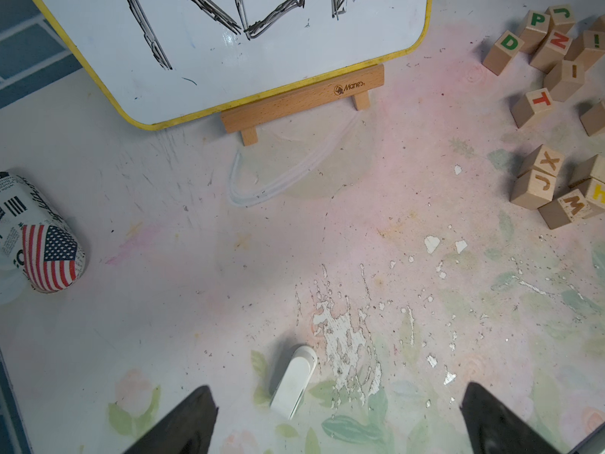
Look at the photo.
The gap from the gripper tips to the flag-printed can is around 370 mm.
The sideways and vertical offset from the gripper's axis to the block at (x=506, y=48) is 218 mm to the right and 150 mm up.
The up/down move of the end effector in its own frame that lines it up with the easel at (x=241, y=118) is 75 mm up.
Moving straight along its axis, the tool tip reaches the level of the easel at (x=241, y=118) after 246 mm.
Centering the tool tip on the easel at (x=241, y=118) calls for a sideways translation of 106 mm to the left.
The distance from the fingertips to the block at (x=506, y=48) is 428 mm.
